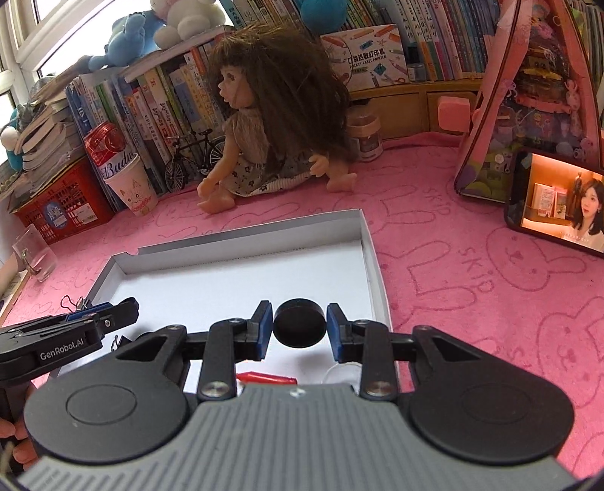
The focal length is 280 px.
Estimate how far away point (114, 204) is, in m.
0.505
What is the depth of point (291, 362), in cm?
18.3
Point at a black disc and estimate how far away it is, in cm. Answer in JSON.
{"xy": [298, 324], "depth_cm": 14.4}
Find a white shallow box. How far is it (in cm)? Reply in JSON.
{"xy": [198, 282], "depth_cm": 26.8}
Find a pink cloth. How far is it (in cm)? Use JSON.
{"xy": [521, 297], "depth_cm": 16.4}
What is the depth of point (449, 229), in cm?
23.9
